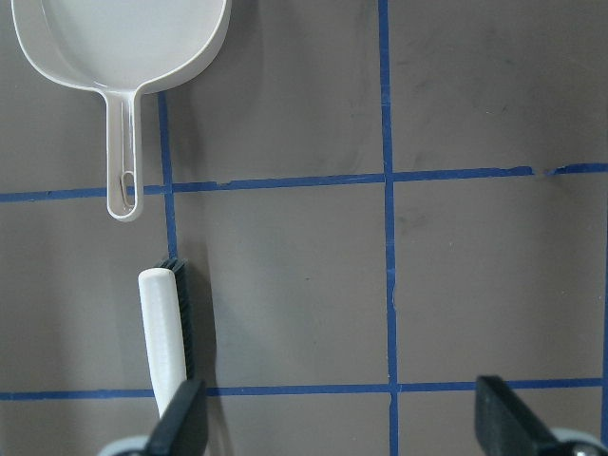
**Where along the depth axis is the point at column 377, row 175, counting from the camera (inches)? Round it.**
19 inches from the camera.

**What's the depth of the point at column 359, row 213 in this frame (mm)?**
480 millimetres, roughly.

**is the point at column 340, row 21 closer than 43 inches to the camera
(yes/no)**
yes

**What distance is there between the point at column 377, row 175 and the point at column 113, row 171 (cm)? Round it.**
About 27 centimetres apart.

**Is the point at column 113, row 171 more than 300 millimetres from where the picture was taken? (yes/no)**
yes

